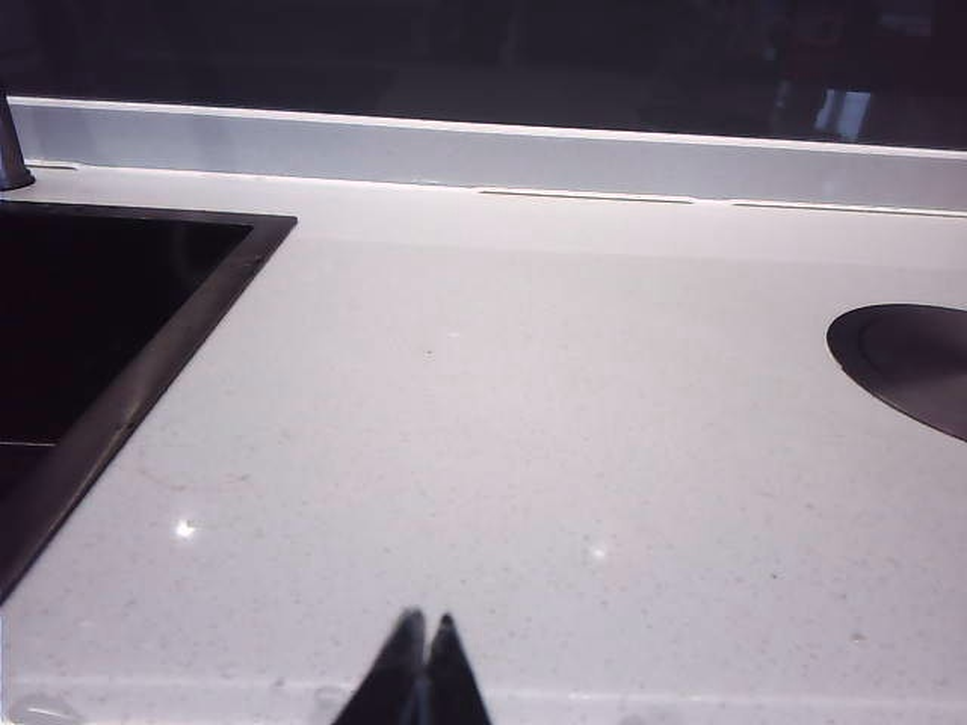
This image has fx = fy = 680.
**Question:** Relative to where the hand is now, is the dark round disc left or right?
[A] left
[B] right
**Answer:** [B]

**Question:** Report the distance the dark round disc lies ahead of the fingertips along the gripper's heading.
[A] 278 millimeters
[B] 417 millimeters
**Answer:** [A]

